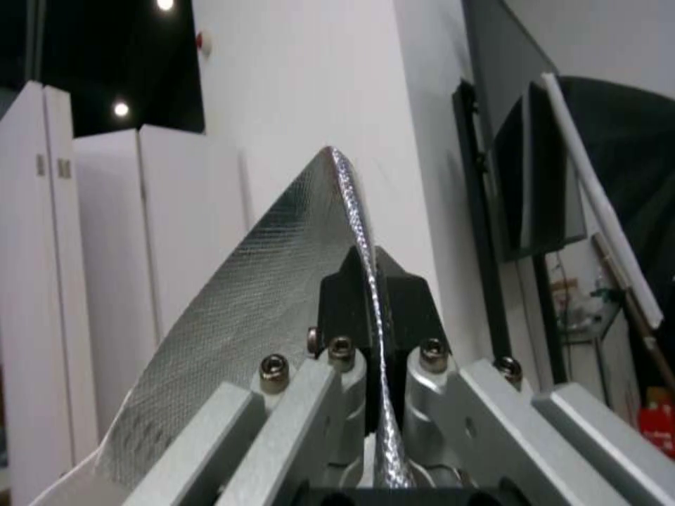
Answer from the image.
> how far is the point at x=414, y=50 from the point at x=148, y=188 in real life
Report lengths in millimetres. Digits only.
896
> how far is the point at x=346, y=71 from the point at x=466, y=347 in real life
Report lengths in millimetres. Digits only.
766
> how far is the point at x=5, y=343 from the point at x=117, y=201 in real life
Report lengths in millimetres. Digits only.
400
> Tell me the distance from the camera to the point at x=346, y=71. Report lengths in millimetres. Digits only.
1154
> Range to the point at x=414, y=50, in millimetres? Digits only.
1051
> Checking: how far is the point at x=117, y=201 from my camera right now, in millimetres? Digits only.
1022
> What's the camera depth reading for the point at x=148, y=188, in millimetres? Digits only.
1079
